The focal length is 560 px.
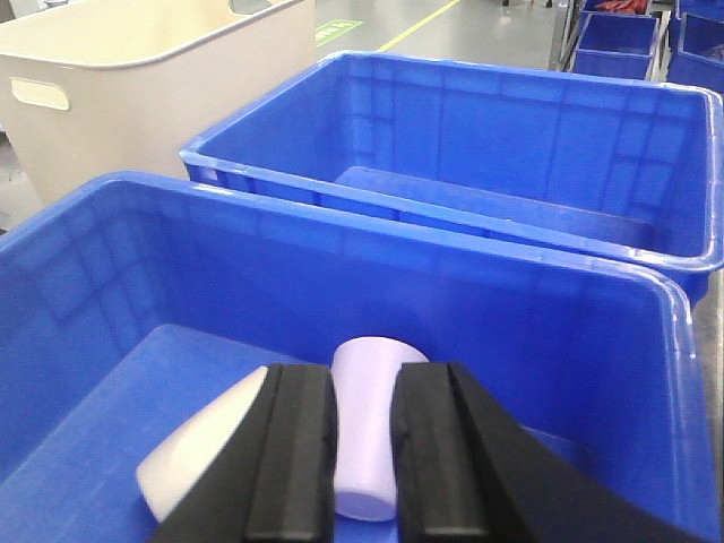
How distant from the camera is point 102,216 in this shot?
441 mm

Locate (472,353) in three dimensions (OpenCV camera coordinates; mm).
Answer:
(81, 72, 404)

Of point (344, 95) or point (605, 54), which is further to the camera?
point (605, 54)

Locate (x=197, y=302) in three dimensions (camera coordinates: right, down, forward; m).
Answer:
(-0.143, 0.044, 0.496)

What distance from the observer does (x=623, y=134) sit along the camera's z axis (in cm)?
59.4

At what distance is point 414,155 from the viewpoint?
0.721m

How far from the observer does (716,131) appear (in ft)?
1.555

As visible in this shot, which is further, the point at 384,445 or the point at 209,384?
the point at 209,384

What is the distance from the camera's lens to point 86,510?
15.26 inches

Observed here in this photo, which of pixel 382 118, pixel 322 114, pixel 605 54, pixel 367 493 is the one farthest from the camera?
pixel 605 54

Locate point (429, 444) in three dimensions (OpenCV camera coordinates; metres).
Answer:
(0.011, 0.030, 0.089)

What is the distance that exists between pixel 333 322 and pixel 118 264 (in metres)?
0.186

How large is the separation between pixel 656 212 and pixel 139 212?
52.8cm

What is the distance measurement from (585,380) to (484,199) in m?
0.346

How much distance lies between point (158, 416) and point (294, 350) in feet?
0.388

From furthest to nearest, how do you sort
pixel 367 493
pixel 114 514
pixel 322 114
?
pixel 322 114 → pixel 114 514 → pixel 367 493

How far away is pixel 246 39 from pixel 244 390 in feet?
1.259

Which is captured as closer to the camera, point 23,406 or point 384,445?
point 384,445

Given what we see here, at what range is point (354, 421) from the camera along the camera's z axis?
14.10 inches

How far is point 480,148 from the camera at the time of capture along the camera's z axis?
0.676 metres

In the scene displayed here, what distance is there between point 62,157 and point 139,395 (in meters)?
0.267

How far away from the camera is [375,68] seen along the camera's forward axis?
0.682 m

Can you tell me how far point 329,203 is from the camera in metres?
0.429
